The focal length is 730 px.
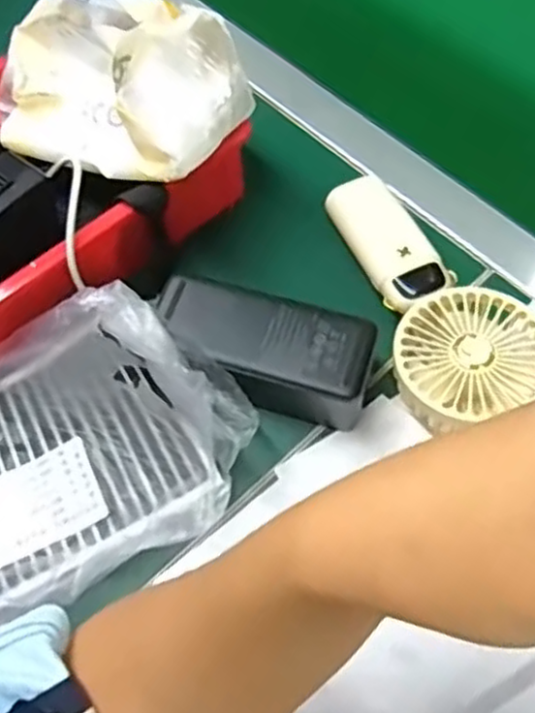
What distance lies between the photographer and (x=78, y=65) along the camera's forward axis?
0.456 meters

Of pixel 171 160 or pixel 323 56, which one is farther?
pixel 323 56

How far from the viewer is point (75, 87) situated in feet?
1.516

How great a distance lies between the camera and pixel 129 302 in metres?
0.379

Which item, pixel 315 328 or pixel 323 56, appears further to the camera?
pixel 323 56

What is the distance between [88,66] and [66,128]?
42mm

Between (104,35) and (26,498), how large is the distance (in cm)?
26.3

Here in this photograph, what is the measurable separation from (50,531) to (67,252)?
0.156m

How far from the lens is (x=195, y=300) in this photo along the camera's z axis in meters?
0.429

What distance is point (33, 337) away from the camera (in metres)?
0.424

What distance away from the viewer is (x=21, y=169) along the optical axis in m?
0.425

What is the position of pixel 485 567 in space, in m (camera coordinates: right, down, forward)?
(0.048, 0.047, 0.168)

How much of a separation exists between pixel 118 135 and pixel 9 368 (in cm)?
15.7

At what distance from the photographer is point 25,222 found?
42.6cm

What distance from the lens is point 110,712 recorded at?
27.9cm

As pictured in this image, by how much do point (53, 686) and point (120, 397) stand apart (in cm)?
17.5

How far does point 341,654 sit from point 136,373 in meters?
0.211

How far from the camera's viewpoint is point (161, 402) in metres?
0.413

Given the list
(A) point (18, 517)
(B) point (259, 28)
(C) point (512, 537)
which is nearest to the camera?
(C) point (512, 537)

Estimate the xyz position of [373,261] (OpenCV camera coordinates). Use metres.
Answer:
(0.067, -0.061, 0.458)

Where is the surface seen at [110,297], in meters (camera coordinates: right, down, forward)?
(-0.084, -0.032, 0.388)

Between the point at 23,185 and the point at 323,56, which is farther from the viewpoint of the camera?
the point at 323,56

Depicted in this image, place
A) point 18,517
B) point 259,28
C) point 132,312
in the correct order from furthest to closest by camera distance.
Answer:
point 259,28
point 18,517
point 132,312
